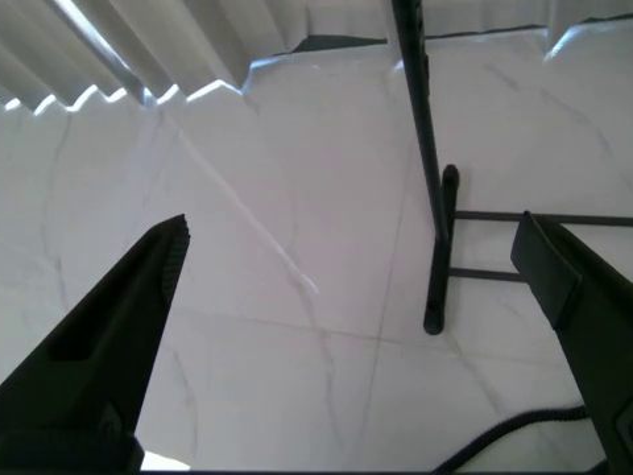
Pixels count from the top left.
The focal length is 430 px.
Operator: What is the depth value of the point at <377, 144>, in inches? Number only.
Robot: 43.7
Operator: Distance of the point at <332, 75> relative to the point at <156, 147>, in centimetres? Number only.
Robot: 58.6
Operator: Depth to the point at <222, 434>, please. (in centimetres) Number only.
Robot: 88.0
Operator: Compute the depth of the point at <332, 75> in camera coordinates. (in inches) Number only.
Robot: 49.8
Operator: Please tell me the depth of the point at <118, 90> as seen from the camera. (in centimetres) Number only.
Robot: 150.4
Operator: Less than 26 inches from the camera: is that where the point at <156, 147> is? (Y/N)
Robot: N
